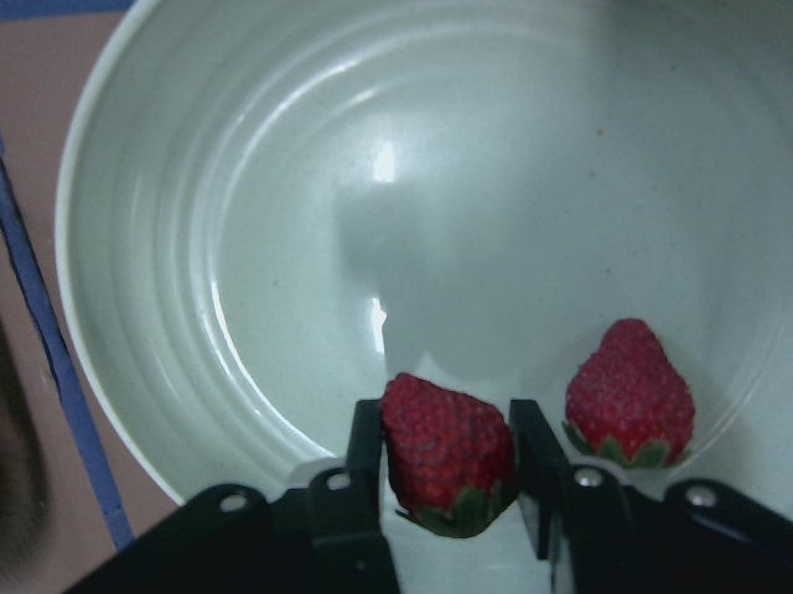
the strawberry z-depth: 131 mm
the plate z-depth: 146 mm
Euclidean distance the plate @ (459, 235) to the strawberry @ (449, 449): 52 mm
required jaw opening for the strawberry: 30 mm
